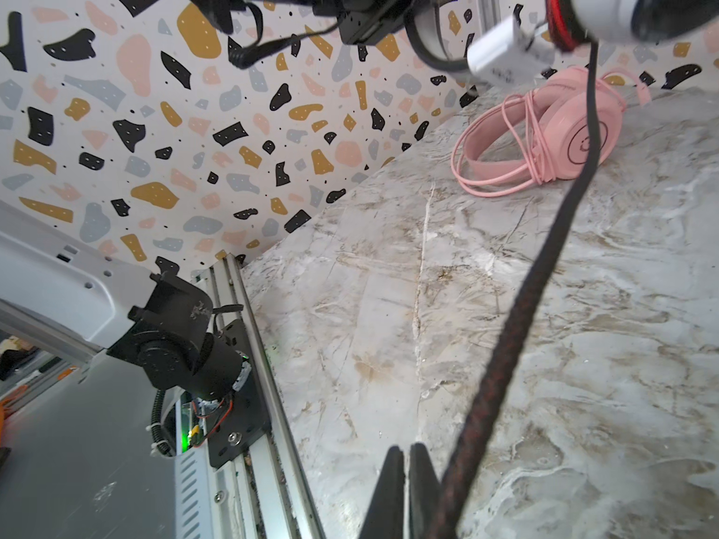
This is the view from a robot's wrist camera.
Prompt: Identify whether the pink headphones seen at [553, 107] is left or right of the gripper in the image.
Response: Right

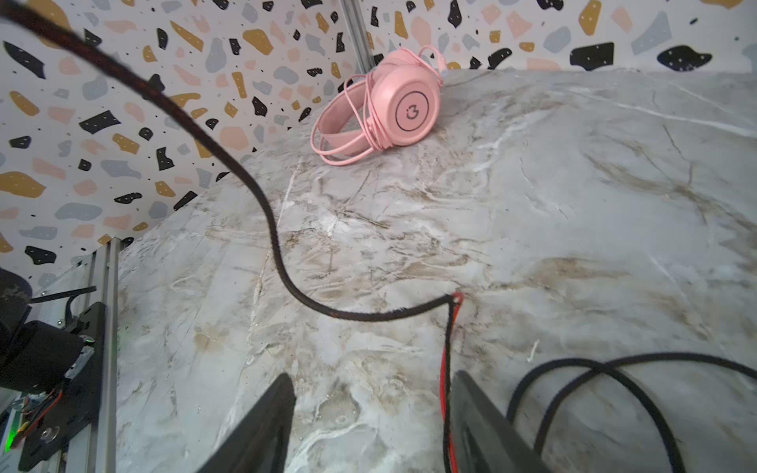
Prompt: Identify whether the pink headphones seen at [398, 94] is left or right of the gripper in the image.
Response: Right

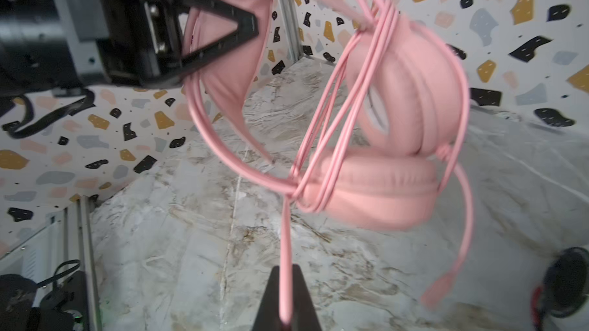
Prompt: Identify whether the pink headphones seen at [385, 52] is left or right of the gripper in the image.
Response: Right

